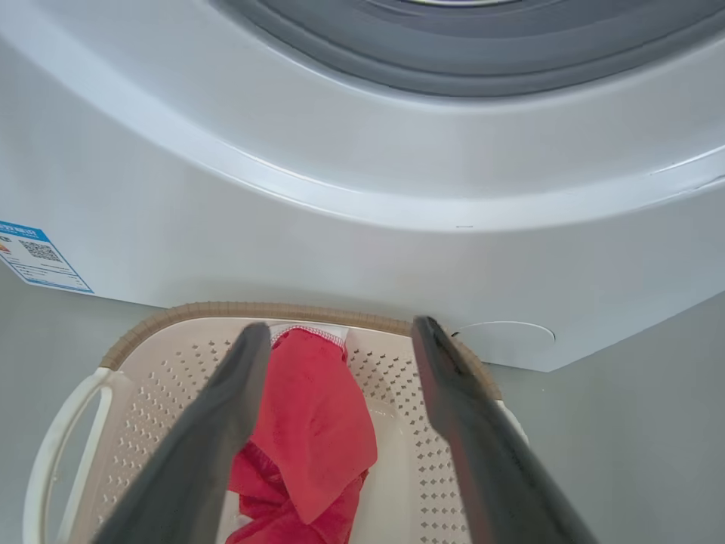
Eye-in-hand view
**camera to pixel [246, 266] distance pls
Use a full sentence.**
The camera sees pixel [246, 266] at a depth of 11.6 in.

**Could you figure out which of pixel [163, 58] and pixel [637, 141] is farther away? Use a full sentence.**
Of pixel [163, 58] and pixel [637, 141], the more distant from the viewpoint is pixel [637, 141].

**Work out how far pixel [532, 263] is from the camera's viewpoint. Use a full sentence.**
Along the camera's viewing axis, pixel [532, 263] is 10.7 in out.

